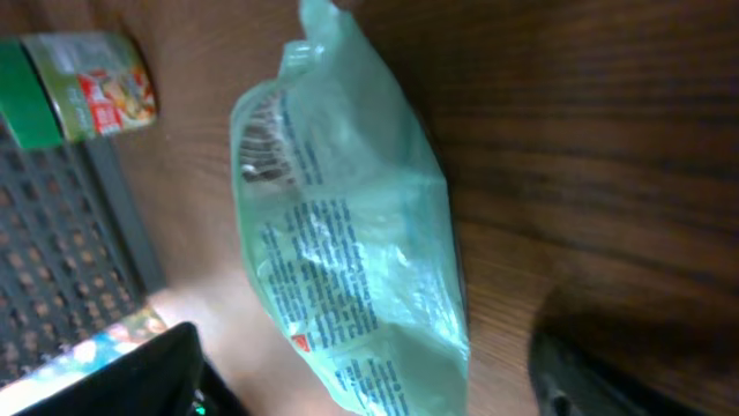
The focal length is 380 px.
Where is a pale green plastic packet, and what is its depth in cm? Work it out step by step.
Pixel: (340, 184)
Endpoints: (240, 227), (447, 198)
Size in the image = sqrt((447 - 240)^2 + (227 - 198)^2) = 209 px
Real size ≈ 5.5 cm
Distance = focal length * real size / size in the image = 380 * 5.5 / 209 = 10.0 cm
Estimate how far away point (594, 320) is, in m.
0.083
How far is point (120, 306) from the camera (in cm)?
55.5
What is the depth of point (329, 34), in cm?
9.7
